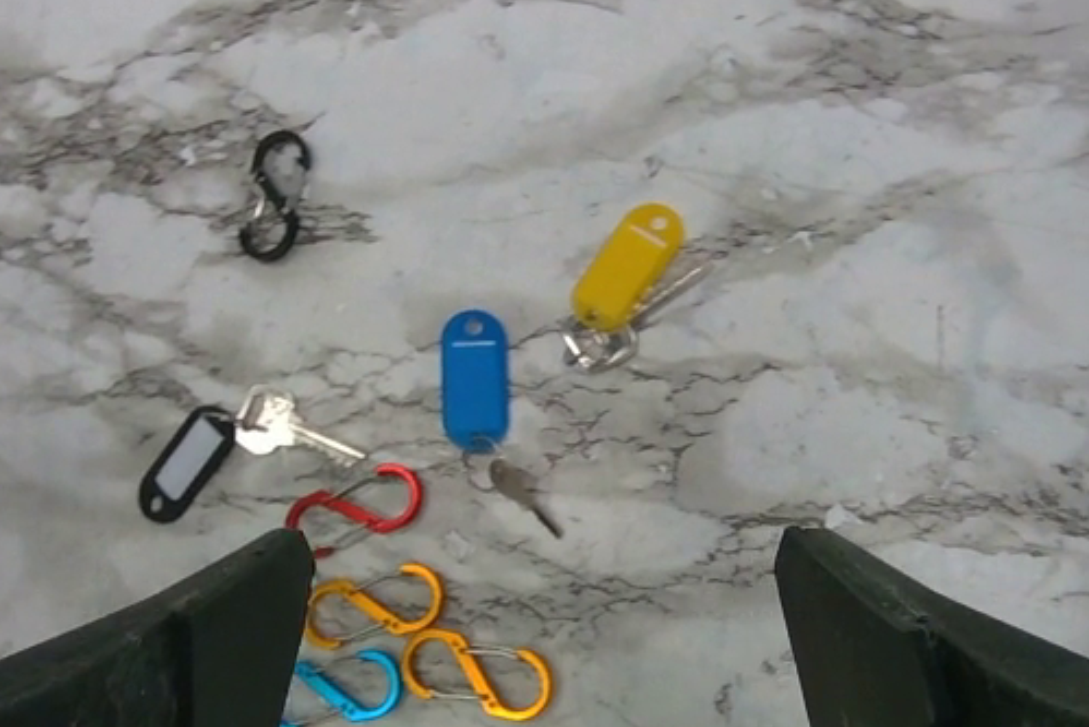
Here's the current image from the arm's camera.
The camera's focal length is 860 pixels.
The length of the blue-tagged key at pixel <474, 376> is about 4.9 cm.
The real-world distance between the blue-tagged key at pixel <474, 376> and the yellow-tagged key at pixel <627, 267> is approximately 6.3 cm.
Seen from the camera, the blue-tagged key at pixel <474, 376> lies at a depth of 28.9 cm.
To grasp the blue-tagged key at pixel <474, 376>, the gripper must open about 2.4 cm.
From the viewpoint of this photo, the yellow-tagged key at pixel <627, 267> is 28.6 cm away.
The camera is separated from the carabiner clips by 27.4 cm.
